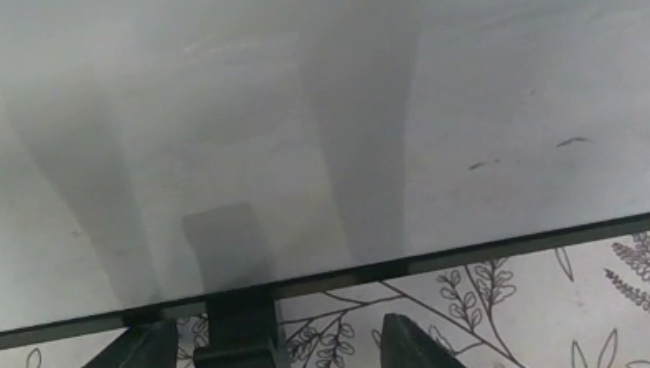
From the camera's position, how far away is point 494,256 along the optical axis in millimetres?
150

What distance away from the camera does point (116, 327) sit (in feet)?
0.49

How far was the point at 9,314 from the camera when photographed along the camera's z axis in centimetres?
14.2

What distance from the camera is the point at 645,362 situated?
15.5 centimetres

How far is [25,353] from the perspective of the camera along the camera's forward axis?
148mm

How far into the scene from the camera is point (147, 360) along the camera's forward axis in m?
0.11
